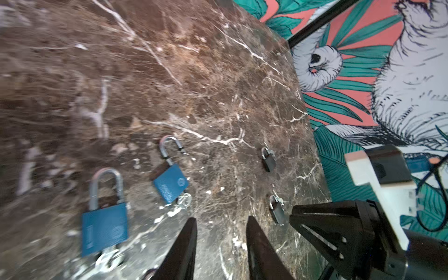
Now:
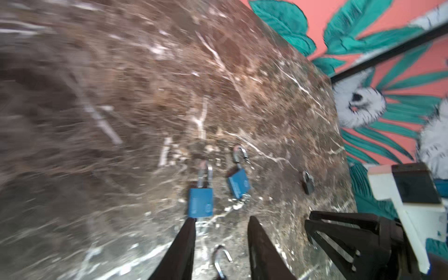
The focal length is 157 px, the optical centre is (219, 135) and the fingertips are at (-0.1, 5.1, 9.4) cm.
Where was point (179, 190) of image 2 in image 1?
[66, 219]
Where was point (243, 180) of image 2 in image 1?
[177, 179]
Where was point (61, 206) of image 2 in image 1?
out of view
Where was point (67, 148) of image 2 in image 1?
out of view
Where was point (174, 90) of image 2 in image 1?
[38, 74]
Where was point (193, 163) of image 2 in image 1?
[88, 175]
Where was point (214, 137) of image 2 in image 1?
[126, 131]
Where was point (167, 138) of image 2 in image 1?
[31, 149]
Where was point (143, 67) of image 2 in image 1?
out of view
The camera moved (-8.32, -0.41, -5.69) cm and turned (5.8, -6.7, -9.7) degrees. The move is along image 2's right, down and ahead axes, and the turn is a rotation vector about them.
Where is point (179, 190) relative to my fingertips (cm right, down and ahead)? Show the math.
In image 1: (66, 219)
Lens distortion: small
Without the rotation = (66, 219) rotated by (-5.8, 6.7, 9.7) degrees = (80, 206)
Parallax in x = 80 − 179 = -99 px
Pixels from centre = 80 − 219 = -139 px
Depth = (focal length × move right − pixels from centre × move ahead) ÷ parallax = (157 × (-8.32) − (-139) × (-5.69)) ÷ (-99) = (-1306.24 − 790.91) ÷ (-99) = -2097.15 ÷ (-99) = 21.2 cm
Right of the camera ≈ -5.4 cm
Down from the camera ≈ 7.0 cm
Offset = (right, down, depth) − fingertips = (-5.4, 7.0, 21.2) − (-0.1, 5.1, 9.4) = (-5.3, 1.9, 11.8) cm
If I closed now, would that point be between the fingertips? no
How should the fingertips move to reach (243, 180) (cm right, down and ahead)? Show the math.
In image 1: (177, 179)
Lens distortion: small
Without the rotation = (177, 179) rotated by (-5.8, 6.7, 9.7) degrees = (187, 189)
Parallax in x = 187 − 243 = -56 px
Pixels from centre = 187 − 219 = -32 px
Depth = (focal length × move right − pixels from centre × move ahead) ÷ parallax = (157 × (-8.32) − (-32) × (-5.69)) ÷ (-56) = (-1306.24 − 182.08) ÷ (-56) = -1488.32 ÷ (-56) = 26.6 cm
Right of the camera ≈ 4.1 cm
Down from the camera ≈ 7.3 cm
Offset = (right, down, depth) − fingertips = (4.1, 7.3, 26.6) − (-0.1, 5.1, 9.4) = (4.2, 2.2, 17.2) cm
If I closed now, would that point be between the fingertips? no
